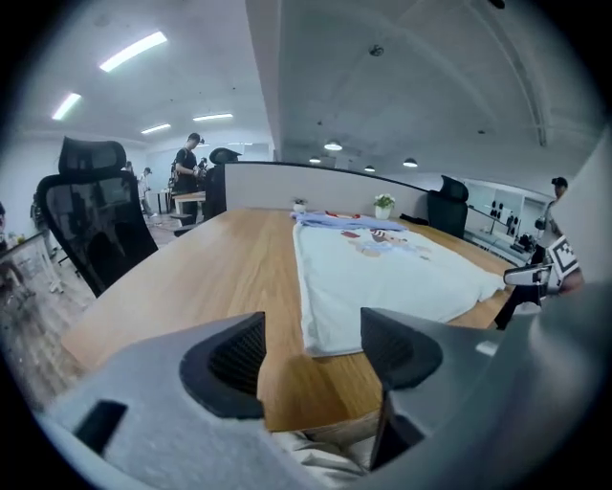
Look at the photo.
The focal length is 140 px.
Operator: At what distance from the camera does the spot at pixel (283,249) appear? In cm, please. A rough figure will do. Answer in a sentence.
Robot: In this image, the depth of the spot at pixel (283,249) is roughly 29 cm.
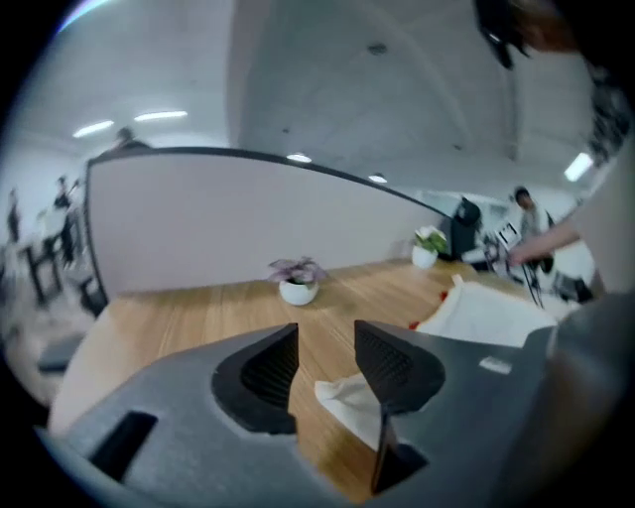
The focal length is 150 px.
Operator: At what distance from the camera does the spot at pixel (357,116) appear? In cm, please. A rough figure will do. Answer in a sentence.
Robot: In this image, the depth of the spot at pixel (357,116) is roughly 295 cm.
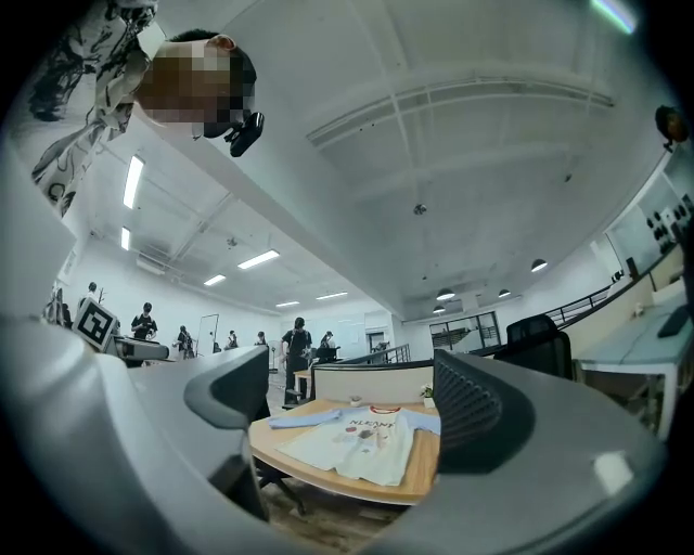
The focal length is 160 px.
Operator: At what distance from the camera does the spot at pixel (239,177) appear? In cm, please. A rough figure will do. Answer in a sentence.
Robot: In this image, the depth of the spot at pixel (239,177) is roughly 88 cm.
